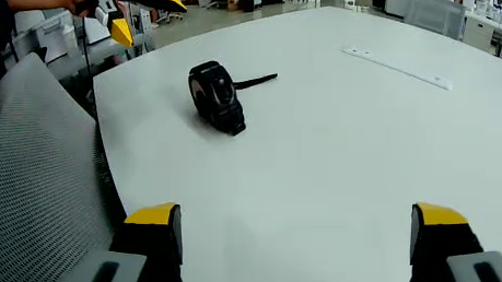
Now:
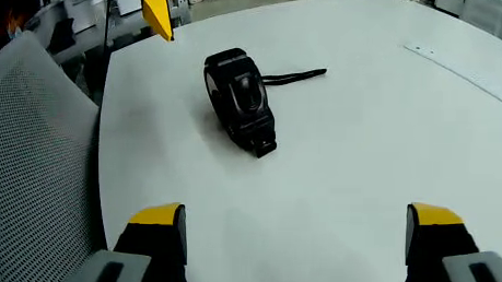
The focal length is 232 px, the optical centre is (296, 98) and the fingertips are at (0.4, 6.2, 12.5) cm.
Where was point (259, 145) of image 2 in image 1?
[234, 127]
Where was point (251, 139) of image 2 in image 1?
[227, 122]
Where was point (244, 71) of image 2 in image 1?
[219, 75]
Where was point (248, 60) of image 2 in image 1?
[221, 68]
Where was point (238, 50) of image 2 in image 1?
[213, 62]
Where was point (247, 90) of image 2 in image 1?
[223, 86]
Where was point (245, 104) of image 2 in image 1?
[222, 96]
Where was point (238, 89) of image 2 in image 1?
[217, 86]
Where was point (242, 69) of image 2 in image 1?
[218, 74]
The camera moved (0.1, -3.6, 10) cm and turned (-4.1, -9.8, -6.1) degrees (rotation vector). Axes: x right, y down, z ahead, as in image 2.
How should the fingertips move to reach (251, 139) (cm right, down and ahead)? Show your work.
In image 1: (227, 122)
Lens distortion: small
Without the rotation = (227, 122) rotated by (4.1, 9.8, 6.1) degrees = (267, 100)
Parallax in y = 100 - 139 = -39 px
Pixels from centre = 100 - 98 = 2 px
Depth = (focal length · move down - pixels from centre · move ahead) / parallax = (232 · (-3.6) - 2 · 10) / (-39) = (-835.2 - 20) / (-39) = -855.2 / (-39) = 21.9 cm
Right of the camera ≈ -4.4 cm
Down from the camera ≈ 3.9 cm
From the fingertips = (right, down, depth) - fingertips = (-4.4, 3.9, 21.9) - (0.4, 6.2, 12.5) = (-4.8, -2.3, 9.4) cm
Between the fingers? no
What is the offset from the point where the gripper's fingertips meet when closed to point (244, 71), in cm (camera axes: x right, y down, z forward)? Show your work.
In image 1: (219, 75)
Lens distortion: too large to triangulate
Depth ≈ 20.3 cm
Right of the camera ≈ -4.7 cm
Down from the camera ≈ -2.5 cm
From the fingertips = (right, down, depth) - fingertips = (-4.7, -2.5, 20.3) - (0.4, 6.2, 12.5) = (-5.1, -8.7, 7.8) cm
Between the fingers? no
